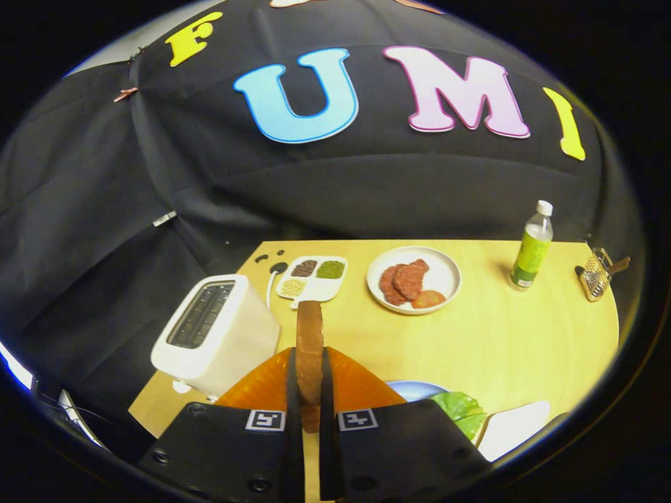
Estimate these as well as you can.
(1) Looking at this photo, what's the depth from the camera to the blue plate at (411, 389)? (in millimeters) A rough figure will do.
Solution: 252
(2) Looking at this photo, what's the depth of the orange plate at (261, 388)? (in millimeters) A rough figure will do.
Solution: 83
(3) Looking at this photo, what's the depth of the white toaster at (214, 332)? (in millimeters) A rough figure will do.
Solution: 238
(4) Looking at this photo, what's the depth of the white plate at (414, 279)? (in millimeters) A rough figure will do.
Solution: 442
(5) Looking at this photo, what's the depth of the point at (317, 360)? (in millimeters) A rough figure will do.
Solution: 108
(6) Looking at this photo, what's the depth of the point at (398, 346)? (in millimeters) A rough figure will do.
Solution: 345
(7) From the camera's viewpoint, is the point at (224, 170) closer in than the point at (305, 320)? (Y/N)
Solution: N
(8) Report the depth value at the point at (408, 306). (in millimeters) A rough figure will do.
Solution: 405
